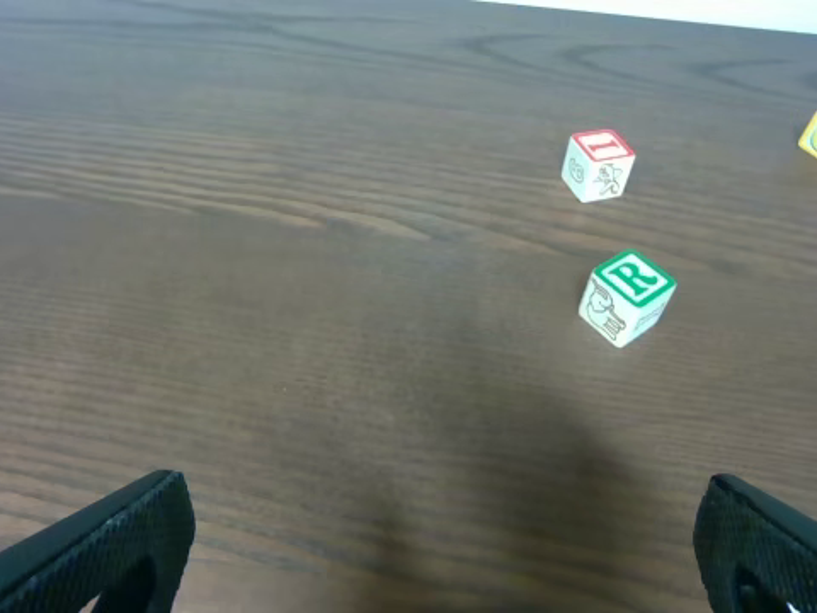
Q: Say how far the tool tip is from the block at 630,286. (in millimeters) Format: JSON
A: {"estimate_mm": 190}
